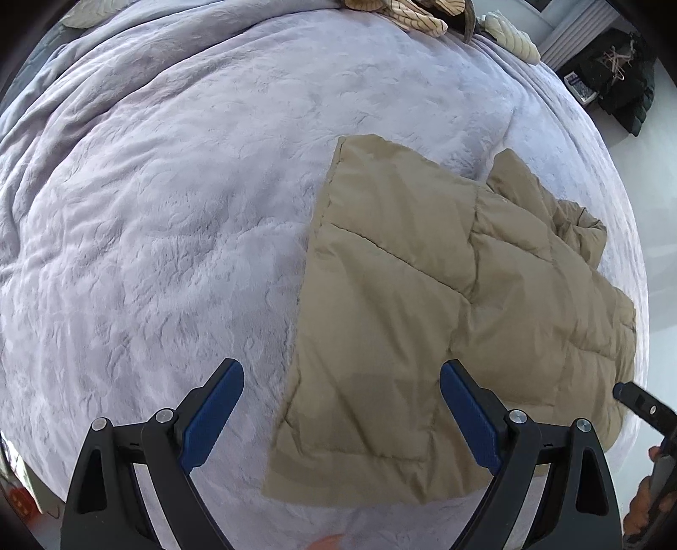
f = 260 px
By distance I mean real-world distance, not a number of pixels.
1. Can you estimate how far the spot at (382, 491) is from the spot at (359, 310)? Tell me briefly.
approx 12.3 centimetres
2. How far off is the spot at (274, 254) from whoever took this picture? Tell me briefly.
Roughly 21.2 centimetres.
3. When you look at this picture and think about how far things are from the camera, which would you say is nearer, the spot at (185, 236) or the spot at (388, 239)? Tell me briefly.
The nearer one is the spot at (388, 239).
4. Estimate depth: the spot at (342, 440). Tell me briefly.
About 13.9 centimetres.
